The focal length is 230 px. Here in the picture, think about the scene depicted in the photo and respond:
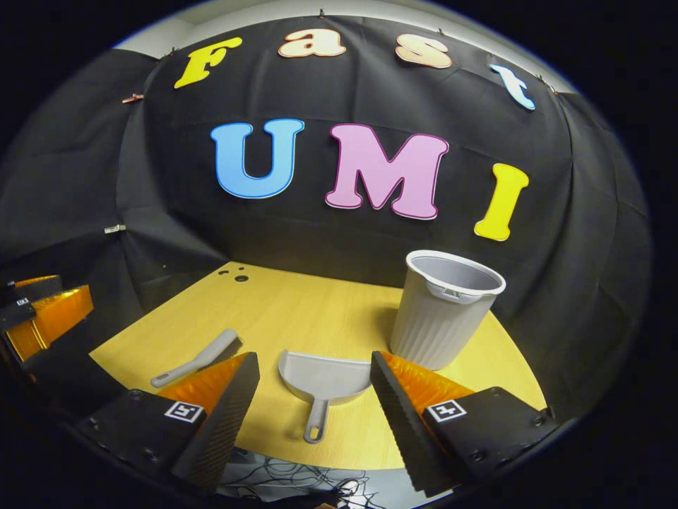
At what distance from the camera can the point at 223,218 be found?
66.6cm

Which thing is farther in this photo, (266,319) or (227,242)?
(227,242)

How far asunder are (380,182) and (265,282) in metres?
0.488

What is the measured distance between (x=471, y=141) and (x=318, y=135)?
0.434 meters

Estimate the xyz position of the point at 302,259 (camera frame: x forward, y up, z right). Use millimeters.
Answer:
(724, -17, -117)

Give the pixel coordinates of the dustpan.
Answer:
[325,384]

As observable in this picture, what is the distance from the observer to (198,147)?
54.0 centimetres

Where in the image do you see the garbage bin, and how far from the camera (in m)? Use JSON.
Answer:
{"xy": [444, 307], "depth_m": 0.341}

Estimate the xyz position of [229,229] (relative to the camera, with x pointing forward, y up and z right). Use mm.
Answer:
(686, 98, -364)

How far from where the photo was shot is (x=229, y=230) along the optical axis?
688 millimetres

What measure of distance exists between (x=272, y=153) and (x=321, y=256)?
38.6 cm

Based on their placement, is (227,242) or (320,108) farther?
(227,242)

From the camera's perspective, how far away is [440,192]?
0.568m

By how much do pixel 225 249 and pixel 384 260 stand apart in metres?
0.548

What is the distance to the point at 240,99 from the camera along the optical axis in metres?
0.467

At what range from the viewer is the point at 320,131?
524 millimetres

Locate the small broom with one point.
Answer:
[198, 360]

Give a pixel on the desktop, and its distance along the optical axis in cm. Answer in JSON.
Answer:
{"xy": [311, 312], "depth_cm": 57.0}

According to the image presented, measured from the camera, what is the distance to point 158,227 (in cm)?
61.1

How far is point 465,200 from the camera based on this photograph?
1.859 feet
